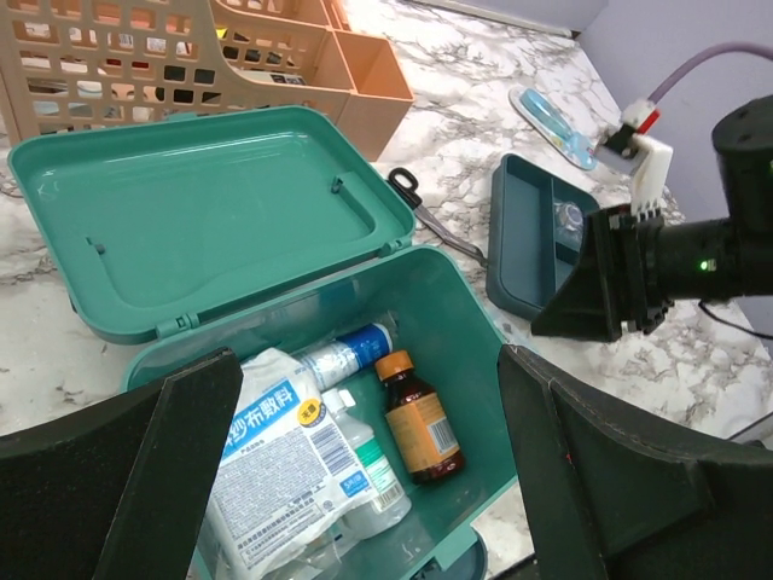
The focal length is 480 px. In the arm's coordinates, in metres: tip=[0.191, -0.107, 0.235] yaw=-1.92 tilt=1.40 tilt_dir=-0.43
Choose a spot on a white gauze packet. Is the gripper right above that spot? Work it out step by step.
White gauze packet: at (291, 476)
Spot straight below the gripper: (267, 447)
Gap right in the image ≈ 0.015 m
Gap up in the image ≈ -0.016 m
Image right, in the arm's axes = (cos(yaw), sin(yaw)) = (cos(-1.92), sin(-1.92)) = (-0.342, -0.940)
Image up, in the arm's axes = (-sin(yaw), cos(yaw)) = (0.940, -0.342)
Move = gap right × image right + gap up × image up = 0.015 × (-0.342, -0.940) + (-0.016) × (0.940, -0.342) = (-0.020, -0.009) m
Goal = tip + move = (0.191, -0.107) + (-0.020, -0.009) = (0.171, -0.116) m
Distance to move = √((-0.020)² + (-0.009)²) = 0.022 m
Lined up (within 0.02 m)? 0.022 ≥ 0.02, so no
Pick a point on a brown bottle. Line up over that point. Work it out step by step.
Brown bottle: at (428, 446)
Spot straight below the gripper: (267, 447)
Gap right in the image ≈ 0.122 m
Gap up in the image ≈ 0.016 m
Image right, in the arm's axes = (cos(yaw), sin(yaw)) = (cos(-1.92), sin(-1.92)) = (-0.342, -0.940)
Image up, in the arm's axes = (-sin(yaw), cos(yaw)) = (0.940, -0.342)
Move = gap right × image right + gap up × image up = 0.122 × (-0.342, -0.940) + 0.016 × (0.940, -0.342) = (-0.027, -0.120) m
Goal = tip + move = (0.191, -0.107) + (-0.027, -0.120) = (0.164, -0.227) m
Distance to move = √((-0.027)² + (-0.120)²) = 0.123 m
Lined up to begin with (within 0.02 m)? 0.123 ≥ 0.02, so no
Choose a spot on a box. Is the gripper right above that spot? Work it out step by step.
Box: at (245, 232)
Spot straight below the gripper: (267, 447)
Gap right in the image ≈ -0.033 m
Gap up in the image ≈ 0.133 m
Image right, in the arm's axes = (cos(yaw), sin(yaw)) = (cos(-1.92), sin(-1.92)) = (-0.342, -0.940)
Image up, in the arm's axes = (-sin(yaw), cos(yaw)) = (0.940, -0.342)
Move = gap right × image right + gap up × image up = -0.033 × (-0.342, -0.940) + 0.133 × (0.940, -0.342) = (0.136, -0.014) m
Goal = tip + move = (0.191, -0.107) + (0.136, -0.014) = (0.327, -0.121) m
Distance to move = √(0.136² + (-0.014)²) = 0.137 m
Lined up (within 0.02 m)? 0.137 ≥ 0.02, so no
